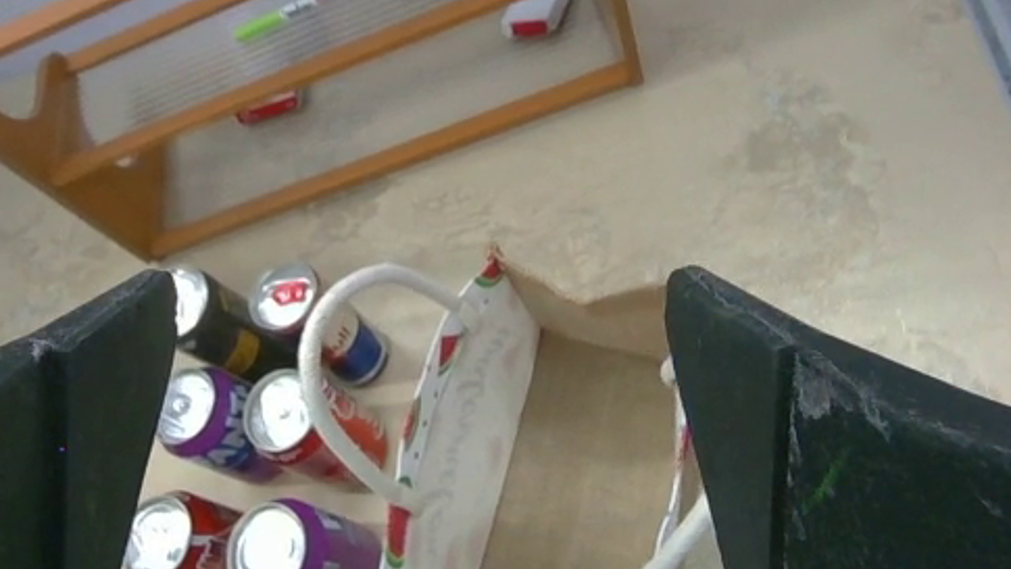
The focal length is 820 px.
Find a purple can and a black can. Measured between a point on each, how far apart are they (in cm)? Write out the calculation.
Purple can: at (299, 559), depth ≈ 48.7 cm
Black can: at (215, 330), depth ≈ 57.3 cm
Difference across the image ≈ 14.2 cm
Depth difference = 57.3 - 48.7 = 8.6 cm
Straight-line distance = sqrt(difference across the image^2 + depth difference^2) = sqrt(14.2^2 + 8.6^2) = 16.6 cm
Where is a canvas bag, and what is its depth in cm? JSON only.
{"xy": [540, 478], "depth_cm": 57.2}
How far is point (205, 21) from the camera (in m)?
0.716
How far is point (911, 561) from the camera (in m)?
0.074
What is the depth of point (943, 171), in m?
0.580
